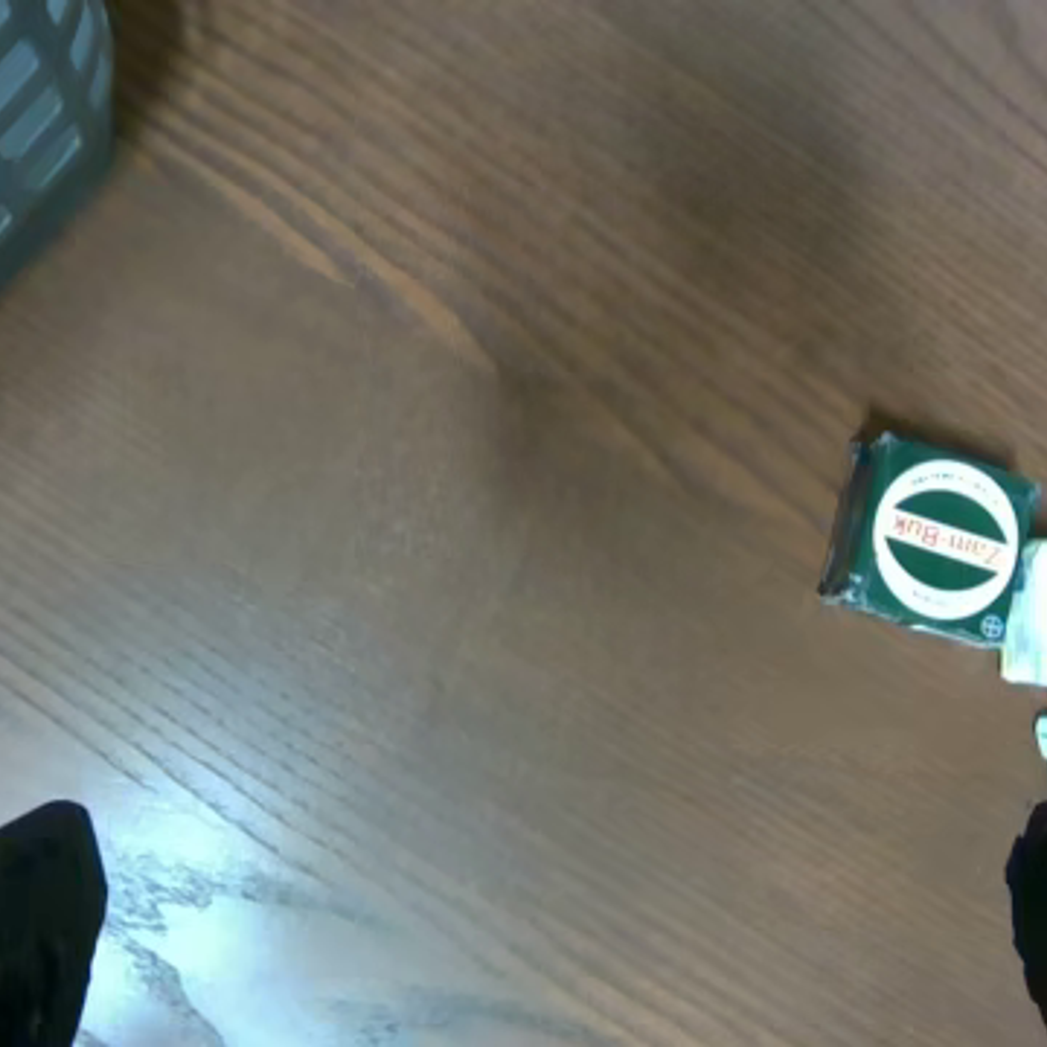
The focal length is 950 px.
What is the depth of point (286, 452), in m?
0.325
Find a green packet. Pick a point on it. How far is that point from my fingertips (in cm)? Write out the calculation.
Where the fingertips would meet: at (539, 859), depth: about 9.5 cm
Green packet: at (932, 524), depth: about 33.0 cm
Forward = object depth - fingertip depth = 33.0 - 9.5 = 23.5 cm
Right of the fingertips: about 13.5 cm
Down from the fingertips: about -3.4 cm
Straight-line distance = sqrt(forward^2 + right^2 + down^2) = sqrt(23.5^2 + 13.5^2 + (-3.4)^2) = 27.3 cm
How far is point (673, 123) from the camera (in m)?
0.357
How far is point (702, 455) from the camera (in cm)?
34.7
